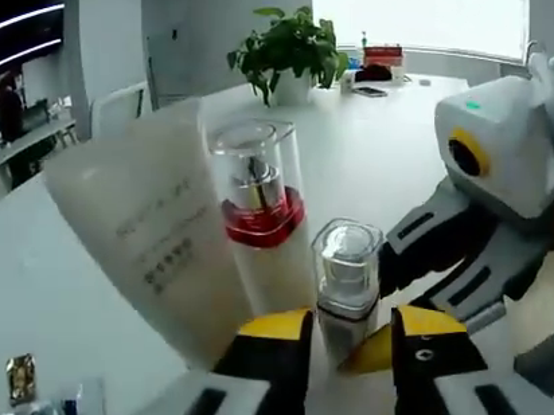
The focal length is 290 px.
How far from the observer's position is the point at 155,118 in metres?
0.082

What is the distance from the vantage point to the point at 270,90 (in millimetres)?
861

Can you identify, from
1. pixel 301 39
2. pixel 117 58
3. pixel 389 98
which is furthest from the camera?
pixel 117 58

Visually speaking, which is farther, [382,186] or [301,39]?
[301,39]

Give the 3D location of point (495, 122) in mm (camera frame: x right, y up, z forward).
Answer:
(86, 33, 85)

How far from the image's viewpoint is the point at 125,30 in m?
2.119

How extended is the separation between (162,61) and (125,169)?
3.812 meters

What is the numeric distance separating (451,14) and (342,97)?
1.557m

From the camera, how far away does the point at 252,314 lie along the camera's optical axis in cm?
13.3

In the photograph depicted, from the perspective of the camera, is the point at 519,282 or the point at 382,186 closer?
the point at 519,282

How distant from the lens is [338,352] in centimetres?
15.1

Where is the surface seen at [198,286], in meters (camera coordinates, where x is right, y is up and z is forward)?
(-0.031, -0.030, 0.102)

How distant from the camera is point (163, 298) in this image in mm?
90

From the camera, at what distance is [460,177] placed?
0.136 meters

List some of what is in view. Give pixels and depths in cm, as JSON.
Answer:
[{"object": "potted plant", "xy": [291, 54], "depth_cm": 74.8}]

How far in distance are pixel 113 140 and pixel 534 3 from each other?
8.115 ft

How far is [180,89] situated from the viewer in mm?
3144

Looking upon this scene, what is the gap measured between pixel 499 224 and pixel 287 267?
0.116 meters
